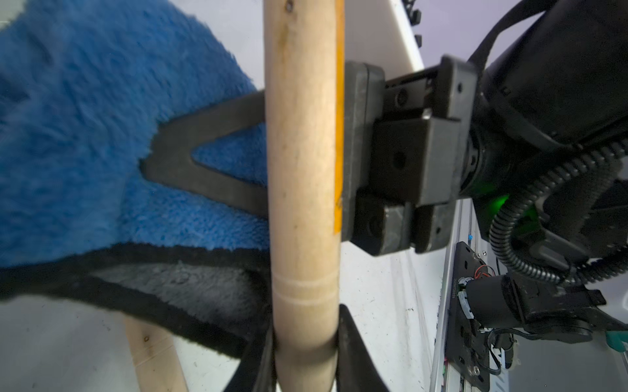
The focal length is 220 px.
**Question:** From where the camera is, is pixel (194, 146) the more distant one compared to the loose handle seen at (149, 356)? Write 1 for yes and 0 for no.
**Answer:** 0

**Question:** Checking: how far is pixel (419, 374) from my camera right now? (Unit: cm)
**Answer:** 26.1 cm

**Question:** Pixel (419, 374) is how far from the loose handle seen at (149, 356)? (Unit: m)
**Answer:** 0.282 m

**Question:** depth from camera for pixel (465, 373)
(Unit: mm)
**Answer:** 287 mm

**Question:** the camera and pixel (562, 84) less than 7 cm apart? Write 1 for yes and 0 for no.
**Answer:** 0

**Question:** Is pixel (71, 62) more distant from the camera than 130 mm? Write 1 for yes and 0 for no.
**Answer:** 0

